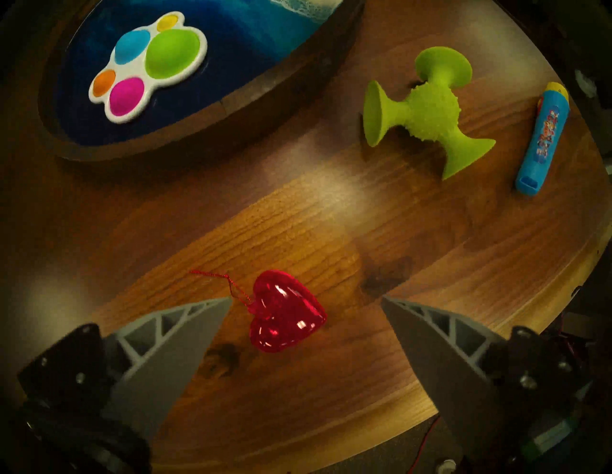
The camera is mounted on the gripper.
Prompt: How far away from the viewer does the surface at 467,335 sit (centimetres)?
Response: 7.0 centimetres.

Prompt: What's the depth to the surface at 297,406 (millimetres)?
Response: 194 millimetres.

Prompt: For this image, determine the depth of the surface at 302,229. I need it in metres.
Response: 0.200 metres.

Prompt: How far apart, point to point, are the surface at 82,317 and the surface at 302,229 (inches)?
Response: 9.9 inches.

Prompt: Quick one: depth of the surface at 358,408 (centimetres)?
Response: 19.2 centimetres.

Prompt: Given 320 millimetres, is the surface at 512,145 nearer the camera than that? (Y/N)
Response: Y.

